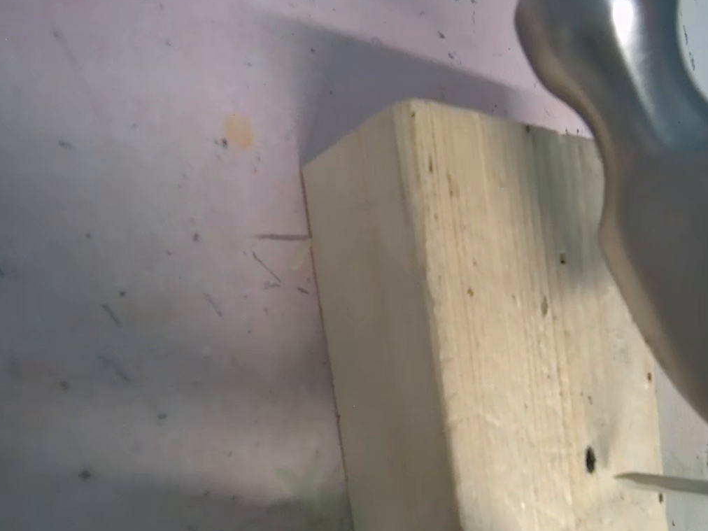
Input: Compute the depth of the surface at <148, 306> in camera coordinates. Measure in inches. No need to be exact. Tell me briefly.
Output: Around 4 inches.
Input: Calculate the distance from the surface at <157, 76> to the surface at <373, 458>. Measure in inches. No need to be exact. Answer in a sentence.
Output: They're about 3 inches apart.
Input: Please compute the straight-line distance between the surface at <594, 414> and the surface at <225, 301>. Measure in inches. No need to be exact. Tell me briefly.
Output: ~3 inches
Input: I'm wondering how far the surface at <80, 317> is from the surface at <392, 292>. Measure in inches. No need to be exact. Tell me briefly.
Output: About 2 inches, straight-line.
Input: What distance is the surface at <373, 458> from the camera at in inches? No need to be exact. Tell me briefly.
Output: Roughly 4 inches.
